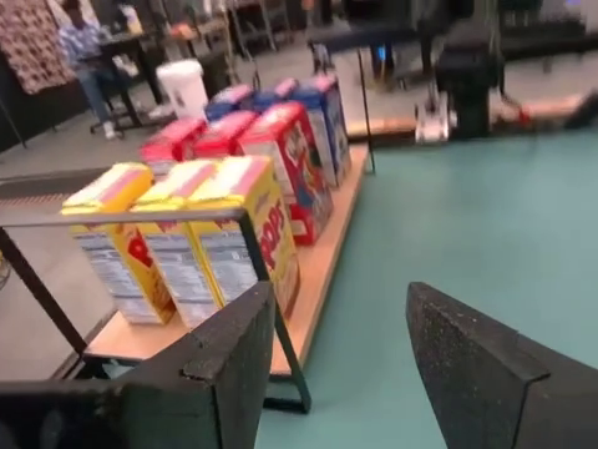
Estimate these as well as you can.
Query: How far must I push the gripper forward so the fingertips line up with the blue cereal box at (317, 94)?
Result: 37.1 centimetres
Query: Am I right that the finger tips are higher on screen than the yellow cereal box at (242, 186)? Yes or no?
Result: no
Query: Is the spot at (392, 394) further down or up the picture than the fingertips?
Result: down
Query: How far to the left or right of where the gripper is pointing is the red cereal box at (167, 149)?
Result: left: 14.7 centimetres
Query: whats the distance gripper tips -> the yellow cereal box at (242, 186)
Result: 17.3 centimetres
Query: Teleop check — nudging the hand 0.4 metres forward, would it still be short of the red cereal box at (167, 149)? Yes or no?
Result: no
